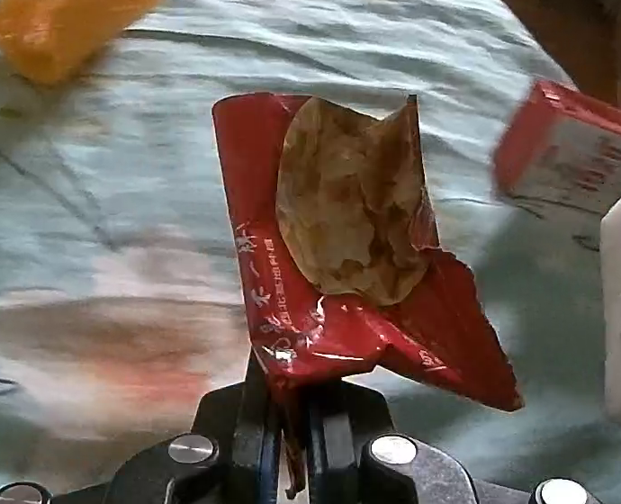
[request] Determine whether pixel x=413, y=490 is positioned at a distance of less than 2 in from the camera.
A) Yes
B) No
[reply] B
[request] What depth would a depth sensor at the camera report for pixel x=112, y=194?
A) 7.3 in
B) 10.3 in
C) 14.5 in
[reply] A
[request] What's the camera depth reading for pixel x=463, y=25?
A) 27.3 in
B) 13.4 in
[reply] B
[request] What is the distance between the camera and pixel x=556, y=370?
A) 3.8 in
B) 7.3 in
[reply] B
[request] Pixel x=386, y=342 vs pixel x=441, y=500: is the first one nearer the camera?
A) No
B) Yes
[reply] A
[request] From the camera, how far is pixel x=302, y=379?
A) 3.5 in
B) 0.8 in
C) 1.7 in
D) 0.4 in
[reply] A
[request] Let me check the distance from pixel x=556, y=370 to pixel x=463, y=25.
A) 9.8 in
B) 19.8 in
[reply] A
[request] Judging from the image, how far is pixel x=302, y=379 from pixel x=112, y=194?
A) 14.8 in
B) 4.9 in
C) 8.5 in
[reply] B
